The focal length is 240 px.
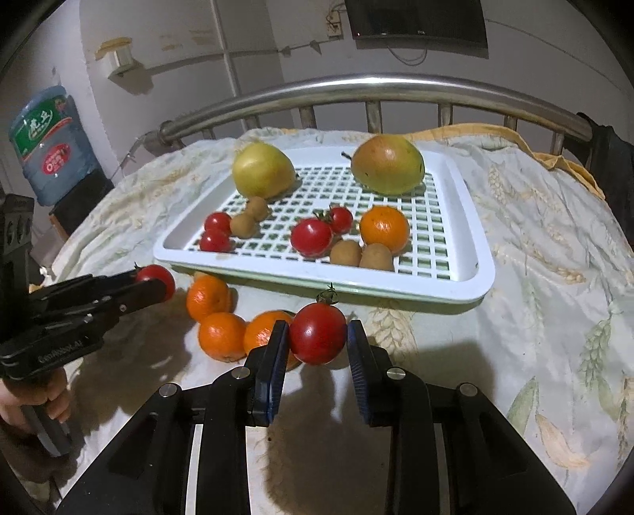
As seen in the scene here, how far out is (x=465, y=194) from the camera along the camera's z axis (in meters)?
0.203

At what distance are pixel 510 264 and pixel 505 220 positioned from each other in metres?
0.058

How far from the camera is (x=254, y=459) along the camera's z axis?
4.21 inches

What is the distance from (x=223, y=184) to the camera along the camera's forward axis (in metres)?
0.314

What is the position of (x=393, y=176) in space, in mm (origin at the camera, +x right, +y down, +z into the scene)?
(79, -89, 225)

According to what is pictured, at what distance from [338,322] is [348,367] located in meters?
0.051

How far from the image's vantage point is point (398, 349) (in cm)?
14.7

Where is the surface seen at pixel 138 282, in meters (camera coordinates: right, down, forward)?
(-0.126, 0.012, 0.140)

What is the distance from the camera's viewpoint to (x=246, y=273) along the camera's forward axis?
0.570 feet

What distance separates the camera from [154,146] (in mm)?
580

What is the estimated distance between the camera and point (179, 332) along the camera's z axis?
7.05 inches

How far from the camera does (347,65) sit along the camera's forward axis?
1.063 meters

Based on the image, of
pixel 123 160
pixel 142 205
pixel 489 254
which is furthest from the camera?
pixel 123 160

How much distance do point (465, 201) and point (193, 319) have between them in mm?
270

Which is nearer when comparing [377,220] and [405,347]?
[405,347]

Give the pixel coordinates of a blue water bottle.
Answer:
(49,146)

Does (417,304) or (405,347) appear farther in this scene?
(417,304)

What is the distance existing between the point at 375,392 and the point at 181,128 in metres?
0.721
